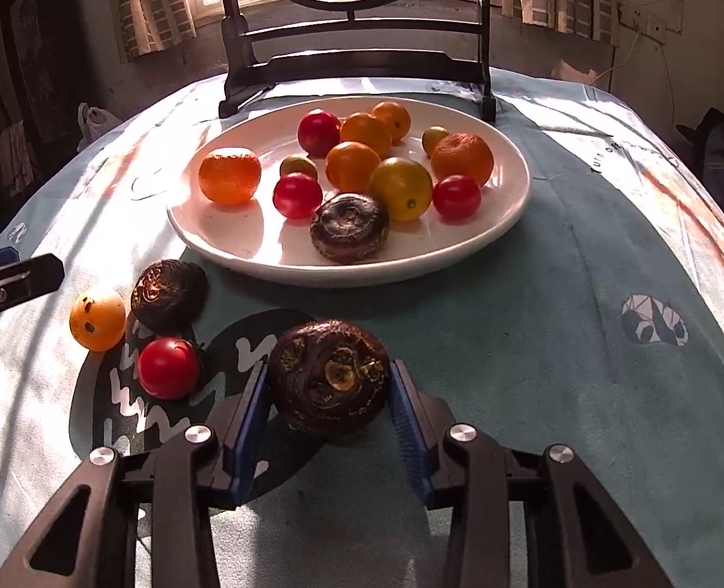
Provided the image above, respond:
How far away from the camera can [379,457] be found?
124 mm

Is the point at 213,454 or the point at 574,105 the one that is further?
the point at 574,105

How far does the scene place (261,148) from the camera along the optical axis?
283 millimetres

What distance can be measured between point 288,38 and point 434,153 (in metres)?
0.974

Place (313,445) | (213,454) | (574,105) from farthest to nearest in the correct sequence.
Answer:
(574,105)
(313,445)
(213,454)

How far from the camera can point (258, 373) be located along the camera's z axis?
108 millimetres

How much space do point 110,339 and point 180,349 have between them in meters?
0.064

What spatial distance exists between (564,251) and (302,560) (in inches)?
8.23

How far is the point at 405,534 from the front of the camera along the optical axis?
10.1cm

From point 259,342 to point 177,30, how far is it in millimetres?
1215

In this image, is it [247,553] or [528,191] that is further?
[528,191]

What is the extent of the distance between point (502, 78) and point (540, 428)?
53.7cm

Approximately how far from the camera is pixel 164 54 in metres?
0.897

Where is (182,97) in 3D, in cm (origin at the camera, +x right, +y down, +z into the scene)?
(-33.3, -37.3, 49.9)

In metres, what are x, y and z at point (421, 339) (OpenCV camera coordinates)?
(0.028, 0.021, 0.158)

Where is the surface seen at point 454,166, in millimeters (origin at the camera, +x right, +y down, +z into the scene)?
(63, -83, 208)

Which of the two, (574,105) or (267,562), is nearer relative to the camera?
(267,562)

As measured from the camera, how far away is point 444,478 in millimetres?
69

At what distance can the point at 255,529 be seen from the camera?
4.15 inches

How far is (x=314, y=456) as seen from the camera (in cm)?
12.6

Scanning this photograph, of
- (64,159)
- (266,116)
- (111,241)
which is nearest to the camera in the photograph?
(111,241)

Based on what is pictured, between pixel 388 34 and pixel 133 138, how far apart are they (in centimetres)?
80.0

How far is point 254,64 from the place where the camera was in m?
0.425
